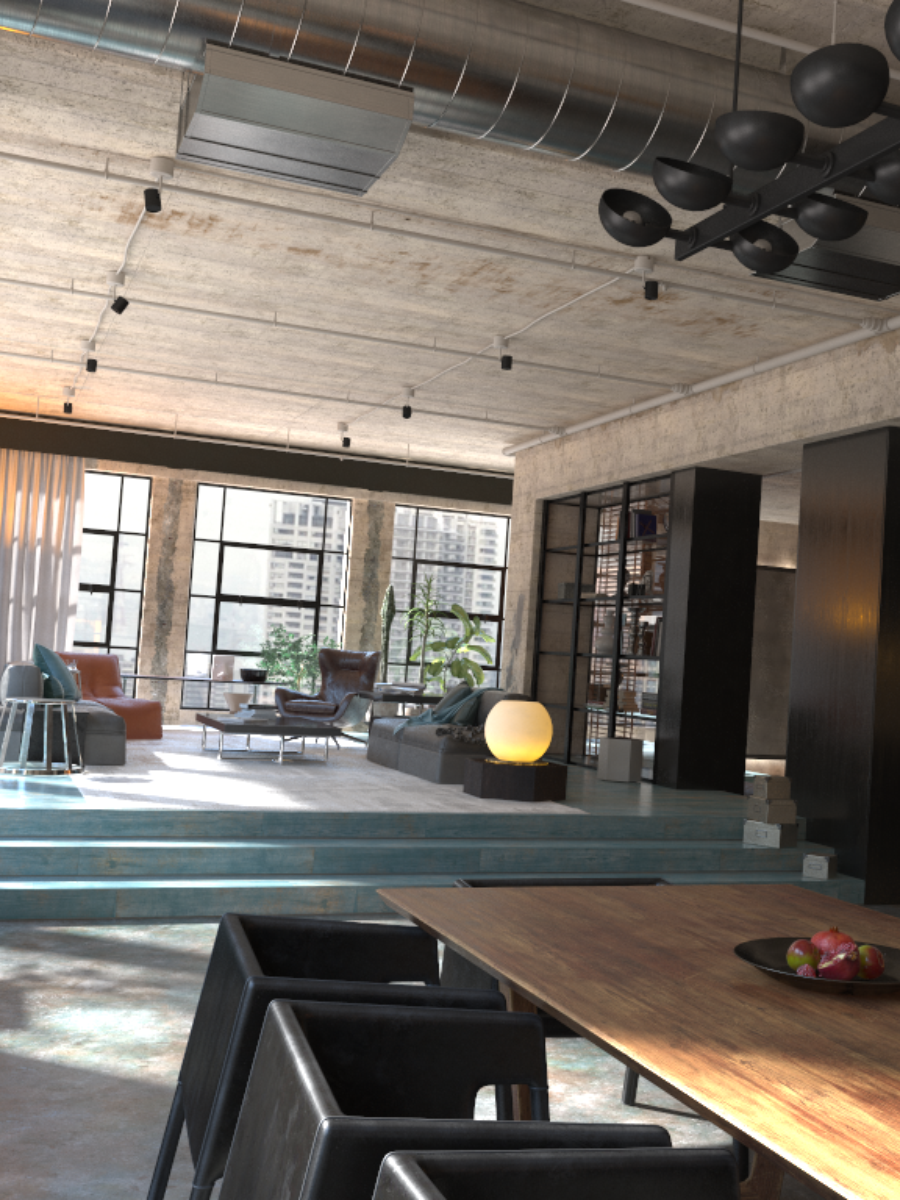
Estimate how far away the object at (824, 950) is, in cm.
292.1
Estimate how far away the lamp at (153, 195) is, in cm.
660.4
